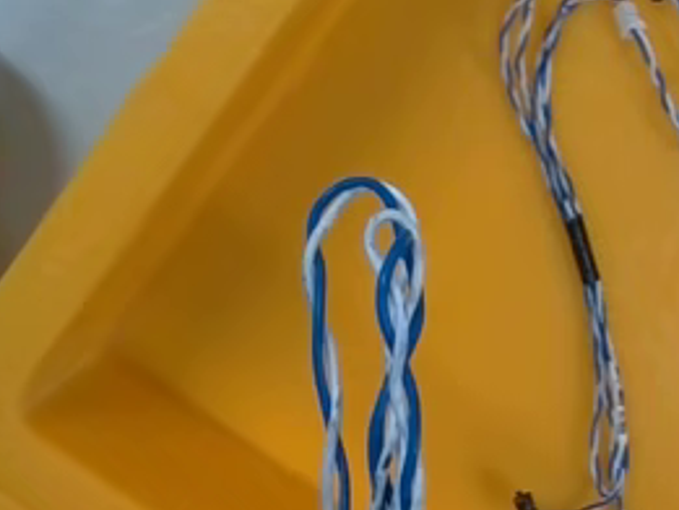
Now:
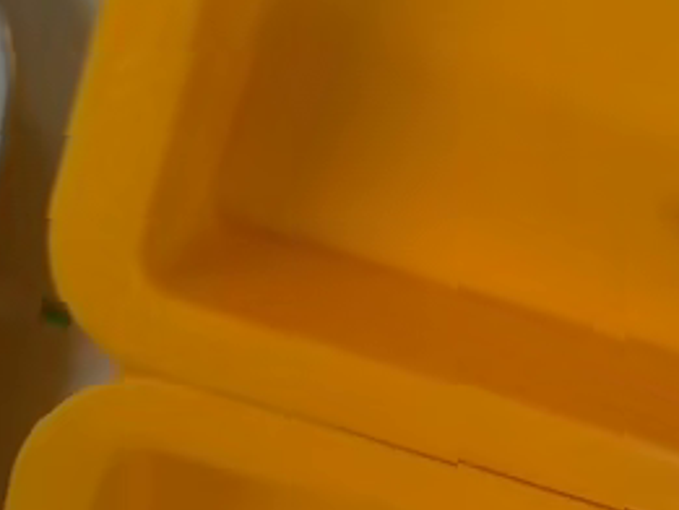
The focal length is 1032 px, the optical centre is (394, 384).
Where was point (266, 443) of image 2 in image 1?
out of view
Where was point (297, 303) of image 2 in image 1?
[141, 458]
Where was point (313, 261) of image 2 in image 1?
[173, 414]
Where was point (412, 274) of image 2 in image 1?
[253, 447]
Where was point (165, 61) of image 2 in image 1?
[93, 260]
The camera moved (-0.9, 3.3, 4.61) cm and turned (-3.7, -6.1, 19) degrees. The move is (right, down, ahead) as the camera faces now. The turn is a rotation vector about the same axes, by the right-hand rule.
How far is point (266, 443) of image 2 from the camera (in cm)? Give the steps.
Same point in image 1: out of view, so can't triangulate
Depth ≈ 19.6 cm
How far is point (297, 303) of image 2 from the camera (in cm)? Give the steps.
Same point in image 1: (141, 458)
Lens distortion: small
Corrected for the turn = (141, 458) rotated by (3.7, 6.1, -19) degrees = (280, 450)
Shift in y = 450 - 303 = 147 px
Pixels from centre = 450 - 384 = 66 px
Depth = (focal length × move down - pixels from centre × move ahead) / shift = (1032 × 3.3 - 66 × 4.61) / 147 = (3405.6 - 304.26) / 147 = 3101.34 / 147 = 21.1 cm
